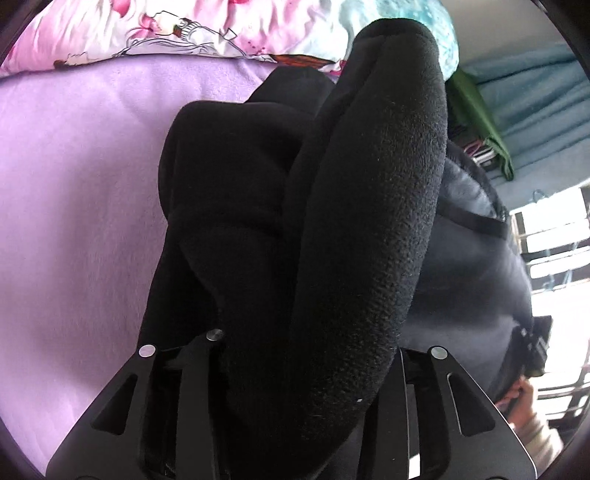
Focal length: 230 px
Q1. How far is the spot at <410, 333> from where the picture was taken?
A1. 14.2 cm.

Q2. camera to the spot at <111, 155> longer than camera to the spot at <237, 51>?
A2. No.

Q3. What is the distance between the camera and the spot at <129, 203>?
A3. 16.0 cm.

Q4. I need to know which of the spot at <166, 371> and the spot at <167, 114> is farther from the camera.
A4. The spot at <167, 114>.

